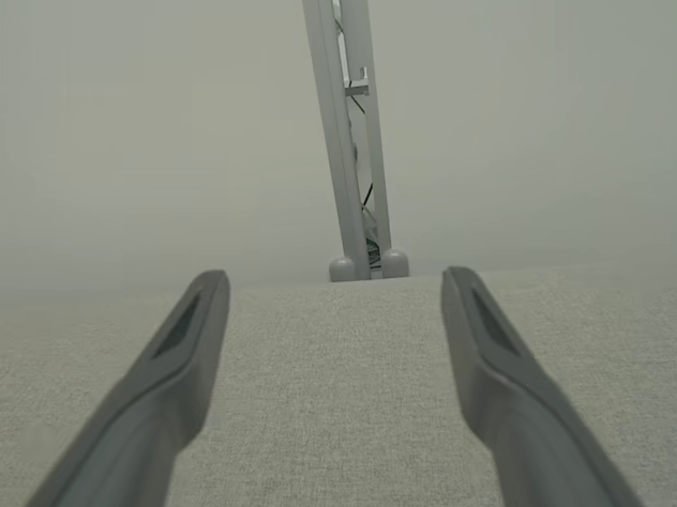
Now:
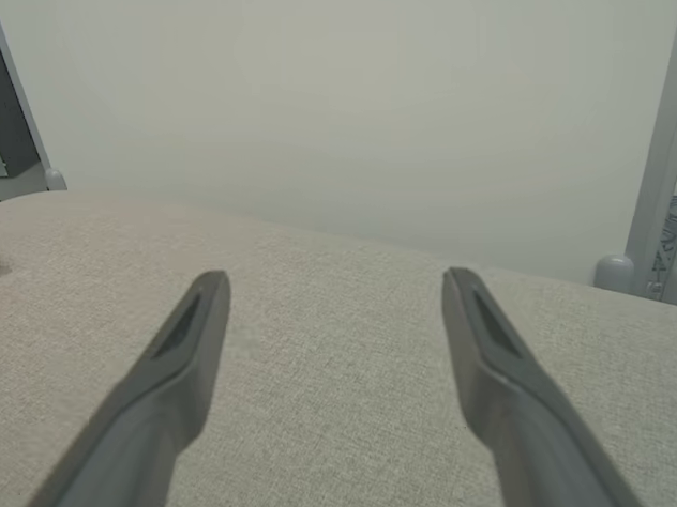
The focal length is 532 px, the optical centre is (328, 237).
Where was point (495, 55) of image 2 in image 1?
[198, 122]
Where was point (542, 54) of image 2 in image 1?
[233, 115]
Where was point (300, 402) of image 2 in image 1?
[43, 424]
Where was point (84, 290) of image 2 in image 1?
out of view
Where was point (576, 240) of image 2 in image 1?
[309, 250]
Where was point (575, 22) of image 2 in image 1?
[248, 89]
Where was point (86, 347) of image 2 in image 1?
out of view
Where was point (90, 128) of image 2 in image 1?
out of view
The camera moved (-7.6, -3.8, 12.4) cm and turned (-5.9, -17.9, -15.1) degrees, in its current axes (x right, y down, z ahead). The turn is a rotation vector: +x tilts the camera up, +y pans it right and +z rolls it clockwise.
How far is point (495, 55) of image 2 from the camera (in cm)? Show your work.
Match in image 1: (198, 122)
Lens distortion: small
With the camera's turn undone = (198, 122) rotated by (5.9, 17.9, 15.1) degrees = (406, 57)
Disparity in x = 406 - 495 = -89 px
Pixels from centre = 406 - 328 = 78 px
Depth = (focal length * move right - pixels from centre * move ahead) / disparity = (532 * (-7.6) - 78 * 12.4) / (-89) = (-4043.2 - 967.2) / (-89) = -5010.4 / (-89) = 56.3 cm
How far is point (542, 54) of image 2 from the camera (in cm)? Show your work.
Match in image 1: (233, 115)
Lens distortion: small
With the camera's turn undone = (233, 115) rotated by (5.9, 17.9, 15.1) degrees = (442, 56)
Disparity in x = 442 - 542 = -100 px
Pixels from centre = 442 - 328 = 114 px
Depth = (focal length * move right - pixels from centre * move ahead) / disparity = (532 * (-7.6) - 114 * 12.4) / (-100) = (-4043.2 - 1413.6) / (-100) = -5456.8 / (-100) = 54.6 cm
